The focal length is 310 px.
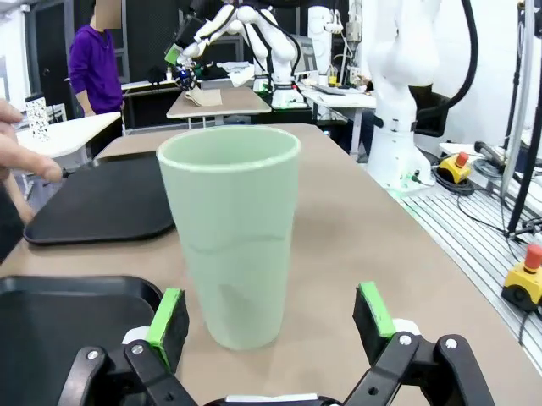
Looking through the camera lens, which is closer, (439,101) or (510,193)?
(510,193)

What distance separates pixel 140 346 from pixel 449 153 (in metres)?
1.174

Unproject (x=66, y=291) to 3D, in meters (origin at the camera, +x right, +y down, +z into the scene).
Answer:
(-0.220, 0.089, 0.271)

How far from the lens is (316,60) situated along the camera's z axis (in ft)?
10.502

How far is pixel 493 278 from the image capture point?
482 mm

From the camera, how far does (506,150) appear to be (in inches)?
44.29

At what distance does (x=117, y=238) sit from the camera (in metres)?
0.356

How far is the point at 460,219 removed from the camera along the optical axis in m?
0.680

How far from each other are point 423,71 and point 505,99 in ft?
7.671

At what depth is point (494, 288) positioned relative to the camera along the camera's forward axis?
45.9 cm

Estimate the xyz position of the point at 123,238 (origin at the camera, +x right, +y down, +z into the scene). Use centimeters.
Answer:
(-18.6, 3.8, 35.7)

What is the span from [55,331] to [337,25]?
3.102m

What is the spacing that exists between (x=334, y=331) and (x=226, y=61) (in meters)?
4.748

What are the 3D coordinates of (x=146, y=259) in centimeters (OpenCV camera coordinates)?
(-14.3, 5.9, 33.3)

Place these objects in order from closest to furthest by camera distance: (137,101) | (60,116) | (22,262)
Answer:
1. (22,262)
2. (60,116)
3. (137,101)

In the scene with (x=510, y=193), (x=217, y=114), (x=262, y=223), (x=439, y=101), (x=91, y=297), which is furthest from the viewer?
(x=439, y=101)

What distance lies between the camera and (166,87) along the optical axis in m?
3.795

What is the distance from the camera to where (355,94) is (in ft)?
7.226

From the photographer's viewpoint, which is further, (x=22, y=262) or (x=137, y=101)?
(x=137, y=101)

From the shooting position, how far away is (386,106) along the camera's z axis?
72.5 cm

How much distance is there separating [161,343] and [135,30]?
485.4cm

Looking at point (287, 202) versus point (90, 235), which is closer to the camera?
point (287, 202)

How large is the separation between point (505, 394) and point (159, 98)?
4.632 m
